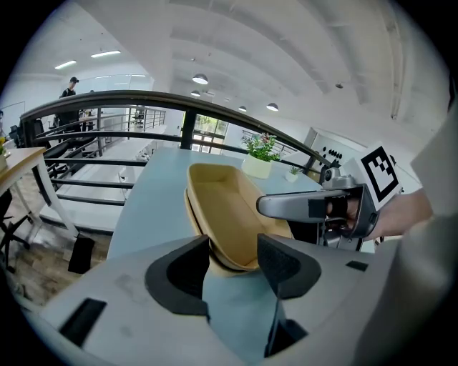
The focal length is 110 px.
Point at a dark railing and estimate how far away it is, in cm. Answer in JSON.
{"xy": [142, 104], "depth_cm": 38.3}
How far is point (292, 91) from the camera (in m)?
3.414
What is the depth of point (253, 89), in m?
4.130
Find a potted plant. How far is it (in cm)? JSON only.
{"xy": [256, 166], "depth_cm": 41.9}
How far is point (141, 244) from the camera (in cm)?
11.4
